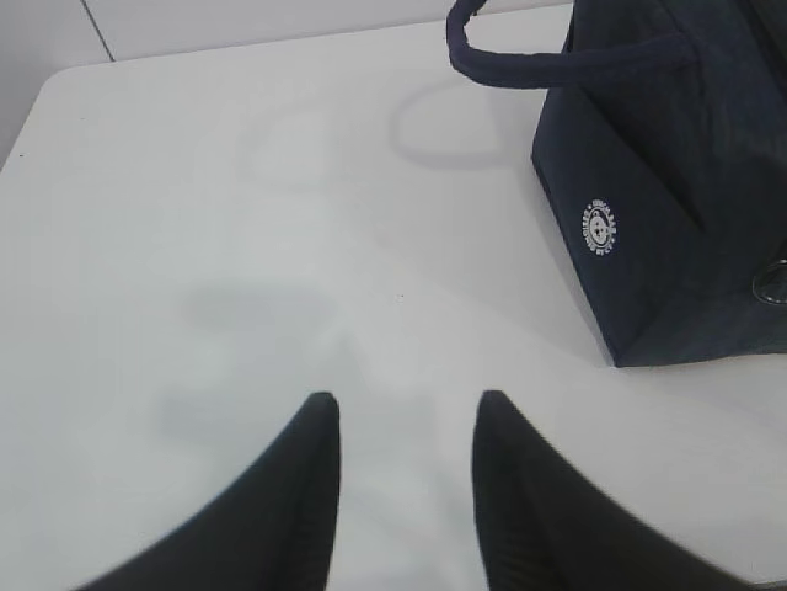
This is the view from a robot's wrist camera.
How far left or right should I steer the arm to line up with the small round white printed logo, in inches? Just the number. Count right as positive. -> 4.8
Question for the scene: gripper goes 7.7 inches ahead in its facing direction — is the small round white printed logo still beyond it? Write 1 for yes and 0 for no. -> 1
